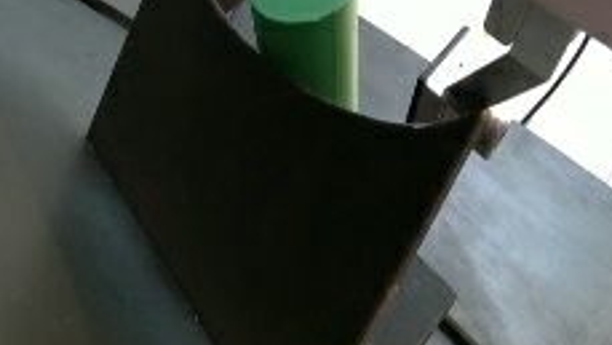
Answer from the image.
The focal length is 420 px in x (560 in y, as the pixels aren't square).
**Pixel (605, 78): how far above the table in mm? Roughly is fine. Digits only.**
237

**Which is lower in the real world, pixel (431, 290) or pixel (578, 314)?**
pixel (431, 290)

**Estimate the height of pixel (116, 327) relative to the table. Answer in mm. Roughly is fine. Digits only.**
0

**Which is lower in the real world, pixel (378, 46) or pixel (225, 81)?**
pixel (225, 81)

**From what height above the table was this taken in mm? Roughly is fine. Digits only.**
59

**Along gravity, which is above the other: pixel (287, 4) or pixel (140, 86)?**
pixel (287, 4)

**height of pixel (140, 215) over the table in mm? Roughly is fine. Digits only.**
0

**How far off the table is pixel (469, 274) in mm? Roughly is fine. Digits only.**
34

